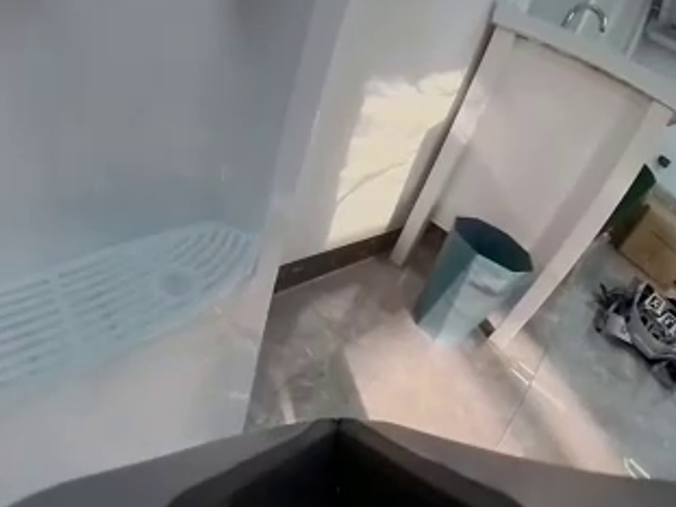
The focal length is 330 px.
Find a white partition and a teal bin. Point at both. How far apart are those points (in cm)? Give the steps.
White partition: at (566, 135), depth ≈ 67.2 cm
Teal bin: at (479, 275), depth ≈ 69.9 cm
Offset in the image plane ≈ 41.4 cm
Depth offset = 69.9 − 67.2 = 2.7 cm
Straight-line distance = √(offset in the image plane² + depth offset²) = √(41.4² + 2.7²) = 41.5 cm
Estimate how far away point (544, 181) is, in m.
0.741
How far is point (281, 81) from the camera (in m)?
0.156
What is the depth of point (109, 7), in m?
0.096
